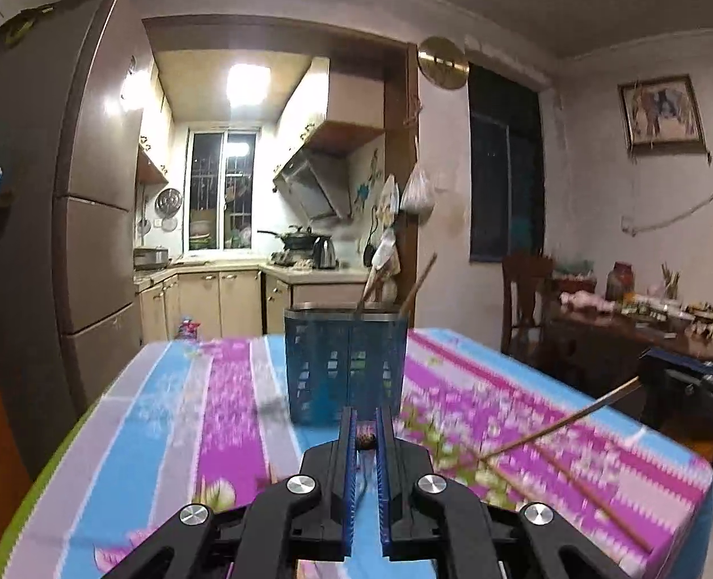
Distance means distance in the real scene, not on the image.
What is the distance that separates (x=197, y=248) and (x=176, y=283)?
30.68 inches

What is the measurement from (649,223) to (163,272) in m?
3.410

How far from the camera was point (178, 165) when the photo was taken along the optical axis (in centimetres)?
317.3

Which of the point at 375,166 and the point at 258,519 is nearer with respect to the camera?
the point at 258,519

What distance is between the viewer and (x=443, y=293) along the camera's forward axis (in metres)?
1.863

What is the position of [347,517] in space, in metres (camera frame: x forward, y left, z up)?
(0.070, 0.002, -0.053)

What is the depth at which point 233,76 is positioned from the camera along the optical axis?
2309 mm

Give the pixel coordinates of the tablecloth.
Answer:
(592, 506)

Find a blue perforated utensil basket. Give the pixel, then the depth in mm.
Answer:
(345, 370), 407 mm

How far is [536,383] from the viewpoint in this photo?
1.807ft

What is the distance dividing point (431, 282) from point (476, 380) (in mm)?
1278

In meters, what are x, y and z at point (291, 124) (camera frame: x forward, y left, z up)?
(2.660, 0.537, 1.387)

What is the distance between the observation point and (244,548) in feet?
0.175

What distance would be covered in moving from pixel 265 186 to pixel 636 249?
3.451m

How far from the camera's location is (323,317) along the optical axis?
399 mm

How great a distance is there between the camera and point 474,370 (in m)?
0.630

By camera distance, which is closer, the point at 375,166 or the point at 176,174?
the point at 375,166

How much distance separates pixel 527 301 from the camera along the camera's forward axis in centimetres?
206.0

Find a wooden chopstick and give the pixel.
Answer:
[564, 422]

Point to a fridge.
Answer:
(81, 194)

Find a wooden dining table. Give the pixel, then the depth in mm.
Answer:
(649, 324), 917 mm

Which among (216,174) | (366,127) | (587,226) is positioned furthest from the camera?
(216,174)
